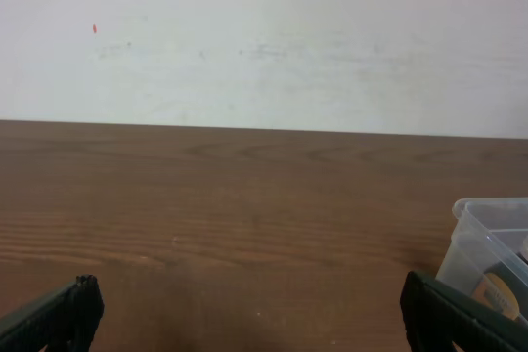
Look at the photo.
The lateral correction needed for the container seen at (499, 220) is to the right.
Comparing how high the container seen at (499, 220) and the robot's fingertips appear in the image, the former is higher.
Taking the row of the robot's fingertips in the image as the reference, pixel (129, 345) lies below it.
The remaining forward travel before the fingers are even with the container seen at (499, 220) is 162 mm.
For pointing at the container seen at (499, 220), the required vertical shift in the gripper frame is down.
